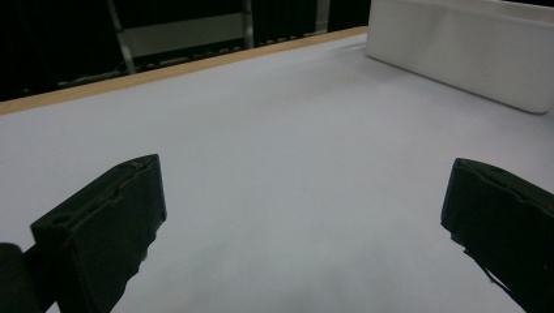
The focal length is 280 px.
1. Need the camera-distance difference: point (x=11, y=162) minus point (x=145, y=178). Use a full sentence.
The depth of point (x=11, y=162) exceeds that of point (x=145, y=178) by 17.3 cm.
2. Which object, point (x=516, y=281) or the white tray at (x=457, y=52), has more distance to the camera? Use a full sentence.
Between point (x=516, y=281) and the white tray at (x=457, y=52), the object deeper in the scene is the white tray at (x=457, y=52).
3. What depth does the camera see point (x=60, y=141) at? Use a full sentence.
From where the picture was taken, point (x=60, y=141) is about 27.8 cm away.
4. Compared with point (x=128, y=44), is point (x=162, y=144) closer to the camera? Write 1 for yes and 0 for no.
1
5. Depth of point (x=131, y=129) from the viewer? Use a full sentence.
The estimated depth of point (x=131, y=129) from the camera is 29.8 cm.
